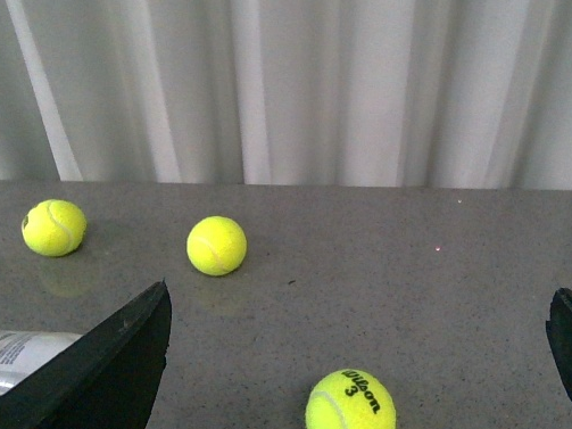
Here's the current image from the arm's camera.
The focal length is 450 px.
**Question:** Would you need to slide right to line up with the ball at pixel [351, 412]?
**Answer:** yes

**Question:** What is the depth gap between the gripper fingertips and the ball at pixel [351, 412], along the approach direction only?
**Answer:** about 118 millimeters

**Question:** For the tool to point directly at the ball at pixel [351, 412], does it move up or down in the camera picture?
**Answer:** down

